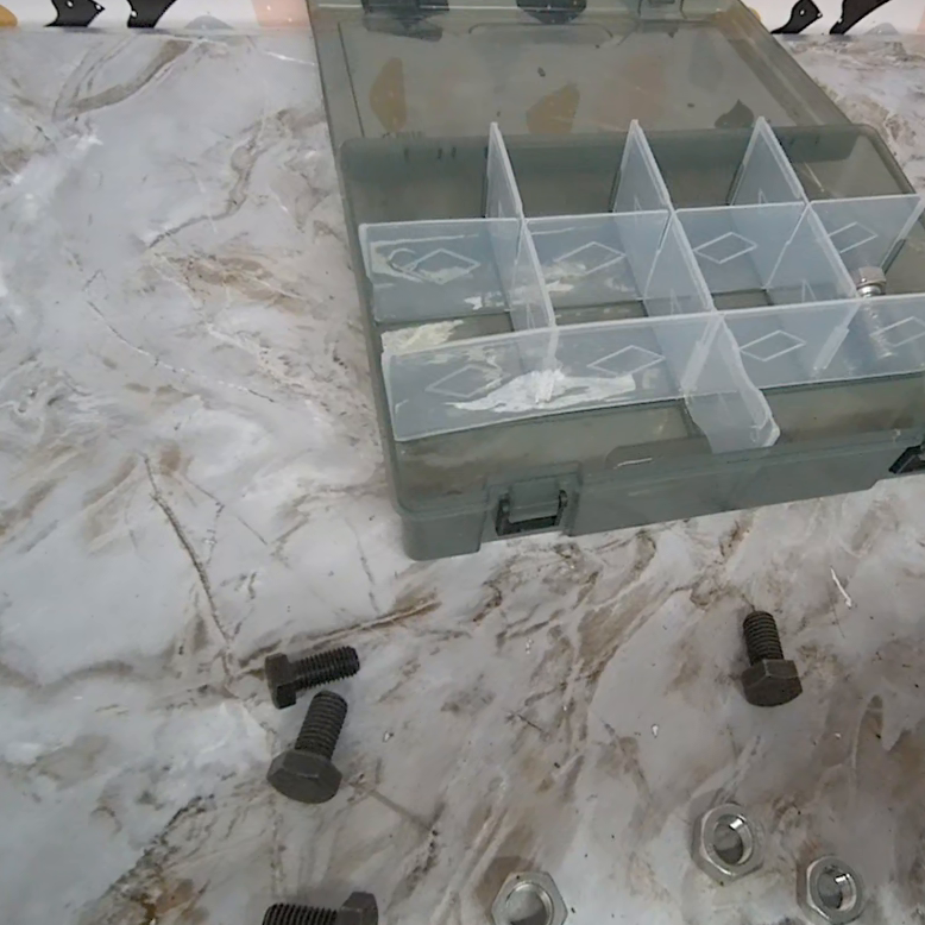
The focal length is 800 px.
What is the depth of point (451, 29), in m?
0.521
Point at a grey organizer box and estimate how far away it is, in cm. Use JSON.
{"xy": [614, 264], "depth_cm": 39.6}
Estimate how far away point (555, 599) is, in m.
0.336
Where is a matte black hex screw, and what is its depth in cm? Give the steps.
Position in the image: (772, 680)
Edges: (748, 614), (778, 704)
Apparent size = sqrt((778 - 748)**2 + (704 - 614)**2) = 95 px
True size ~ 3.6 cm
Depth = focal length * true size / apparent size = 800 * 3.6 / 95 = 30.3 cm
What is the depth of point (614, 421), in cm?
38.3
